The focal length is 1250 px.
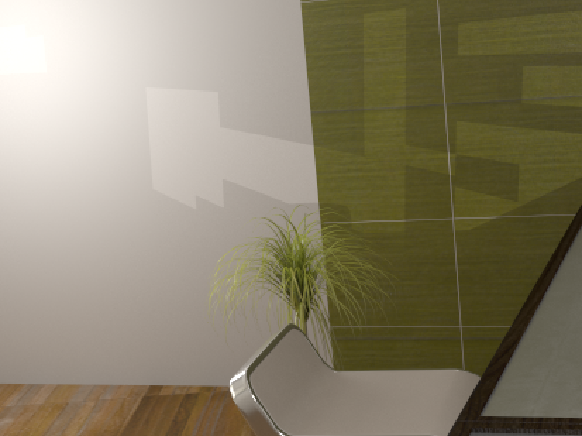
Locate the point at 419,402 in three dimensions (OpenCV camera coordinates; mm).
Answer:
(241, 347, 2339)

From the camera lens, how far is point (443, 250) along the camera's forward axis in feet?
15.3

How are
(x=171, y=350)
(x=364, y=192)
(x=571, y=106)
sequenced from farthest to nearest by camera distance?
(x=171, y=350) → (x=364, y=192) → (x=571, y=106)

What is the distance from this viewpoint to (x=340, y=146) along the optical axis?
15.5ft

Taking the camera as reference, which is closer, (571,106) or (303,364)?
(303,364)

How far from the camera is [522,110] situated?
4.48 metres

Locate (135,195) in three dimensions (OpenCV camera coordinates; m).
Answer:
(-0.62, -0.09, 5.05)

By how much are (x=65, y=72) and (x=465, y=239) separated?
174cm

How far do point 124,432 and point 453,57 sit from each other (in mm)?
1828

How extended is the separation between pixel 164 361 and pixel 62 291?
53 cm

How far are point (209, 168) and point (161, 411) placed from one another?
96 centimetres

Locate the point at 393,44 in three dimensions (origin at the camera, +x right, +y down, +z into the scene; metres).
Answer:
(0.38, -0.64, 4.59)

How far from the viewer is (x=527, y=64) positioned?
4442 mm

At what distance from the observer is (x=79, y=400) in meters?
5.08

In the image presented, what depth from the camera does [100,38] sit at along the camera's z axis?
496cm

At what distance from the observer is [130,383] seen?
5.22 m

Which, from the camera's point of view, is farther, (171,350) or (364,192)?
(171,350)

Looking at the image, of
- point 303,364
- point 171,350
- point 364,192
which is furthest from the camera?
point 171,350

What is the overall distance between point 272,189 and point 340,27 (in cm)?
68

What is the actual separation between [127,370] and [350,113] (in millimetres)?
1461

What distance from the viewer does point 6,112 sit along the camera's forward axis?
16.9 feet

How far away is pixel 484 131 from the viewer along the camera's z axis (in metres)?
4.54

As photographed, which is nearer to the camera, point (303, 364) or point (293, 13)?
point (303, 364)
